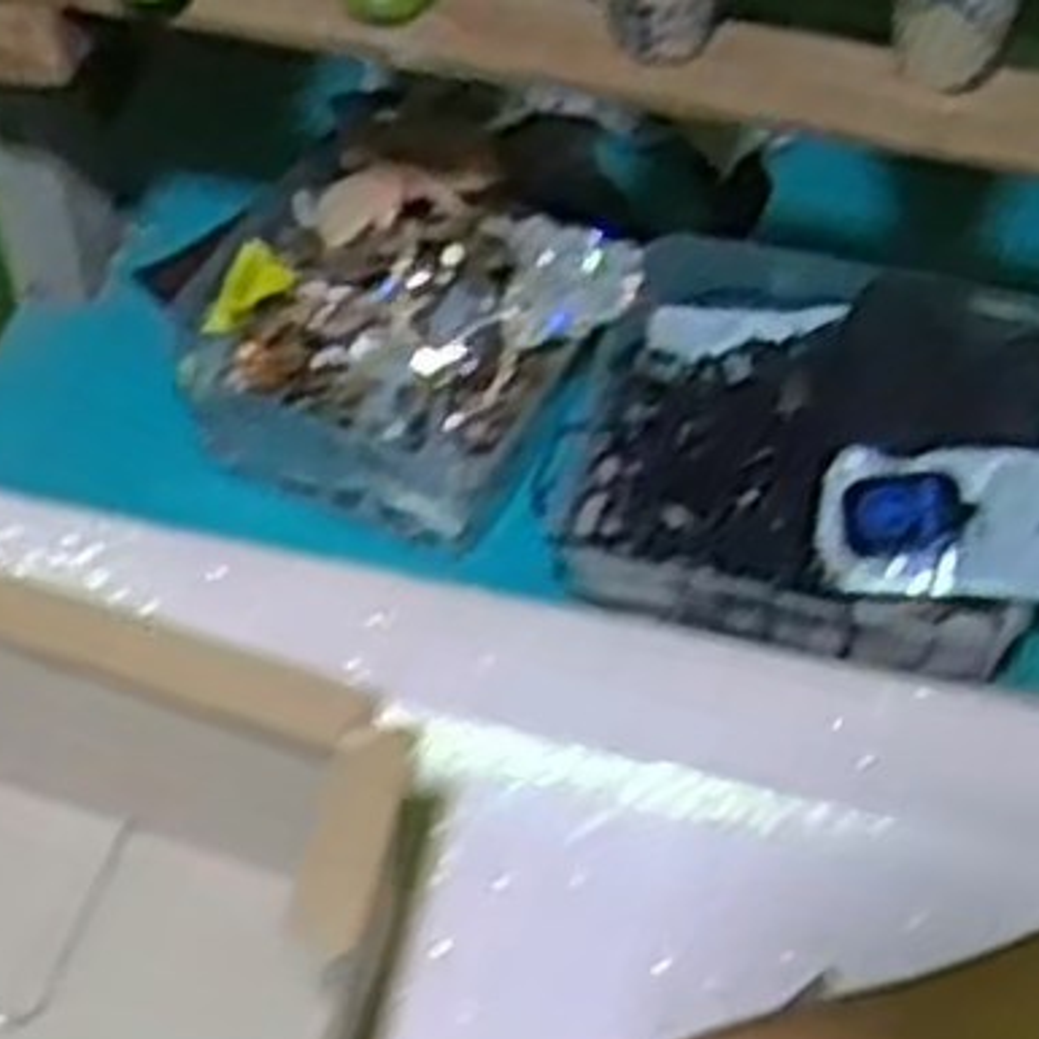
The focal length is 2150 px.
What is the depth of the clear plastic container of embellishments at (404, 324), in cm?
93.4
